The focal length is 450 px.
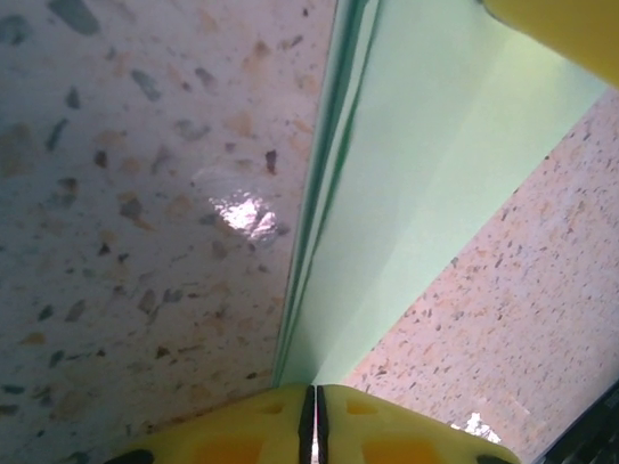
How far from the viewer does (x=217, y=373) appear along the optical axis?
75 mm

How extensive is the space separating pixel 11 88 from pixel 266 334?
5.3 cm

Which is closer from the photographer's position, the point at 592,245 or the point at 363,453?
the point at 363,453

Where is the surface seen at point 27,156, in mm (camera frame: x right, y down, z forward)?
(-29, -8, 45)

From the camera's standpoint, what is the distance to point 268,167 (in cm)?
6.4

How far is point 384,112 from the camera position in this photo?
0.07m

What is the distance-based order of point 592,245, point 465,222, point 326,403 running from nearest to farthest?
point 326,403 < point 465,222 < point 592,245

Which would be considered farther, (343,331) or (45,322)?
(343,331)

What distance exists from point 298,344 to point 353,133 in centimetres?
4.0

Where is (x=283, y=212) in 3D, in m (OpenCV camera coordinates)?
(-0.004, -0.003, 0.069)

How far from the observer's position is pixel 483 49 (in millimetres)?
81

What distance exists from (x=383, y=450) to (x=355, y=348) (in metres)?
0.03

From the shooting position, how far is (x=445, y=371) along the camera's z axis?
5.27 inches

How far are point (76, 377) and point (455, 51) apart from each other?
3.07 inches

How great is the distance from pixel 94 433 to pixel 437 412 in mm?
113

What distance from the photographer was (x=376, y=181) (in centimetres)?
7.9

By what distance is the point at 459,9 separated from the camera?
0.239 feet

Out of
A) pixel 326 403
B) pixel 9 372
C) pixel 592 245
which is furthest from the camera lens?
pixel 592 245

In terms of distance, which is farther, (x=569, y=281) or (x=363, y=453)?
(x=569, y=281)

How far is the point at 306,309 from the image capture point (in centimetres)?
8.1

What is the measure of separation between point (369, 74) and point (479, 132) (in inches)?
1.38

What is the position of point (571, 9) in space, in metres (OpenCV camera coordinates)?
(0.036, -0.031, 0.061)

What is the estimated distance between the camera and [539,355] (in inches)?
7.42
